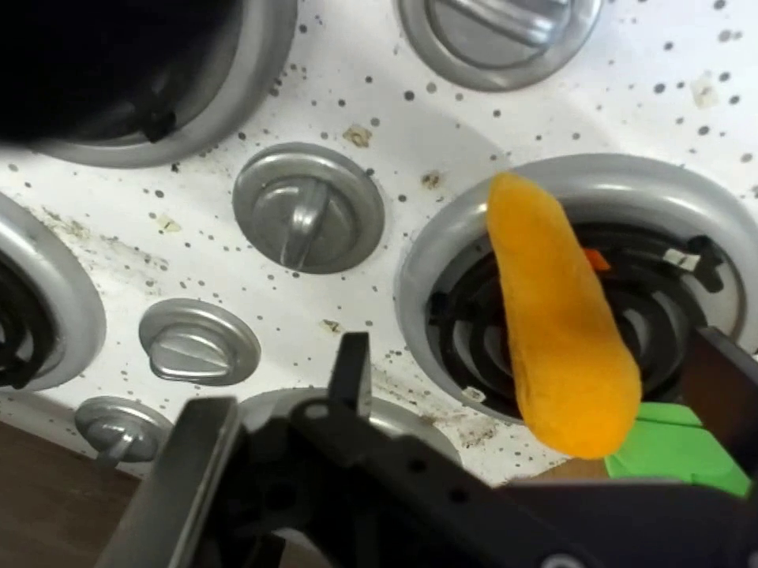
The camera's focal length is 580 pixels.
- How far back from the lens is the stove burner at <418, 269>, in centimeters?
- Along the camera's viewing axis, the stove burner at <418, 269> is 20.8 cm out.
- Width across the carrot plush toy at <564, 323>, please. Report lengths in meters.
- The carrot plush toy at <564, 323> has a width of 0.029 m.
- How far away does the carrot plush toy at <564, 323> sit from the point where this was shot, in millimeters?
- The carrot plush toy at <564, 323> has a depth from the camera of 157 mm.
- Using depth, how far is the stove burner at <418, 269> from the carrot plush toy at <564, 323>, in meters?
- Between the stove burner at <418, 269> and the carrot plush toy at <564, 323>, the distance is 0.067 m.
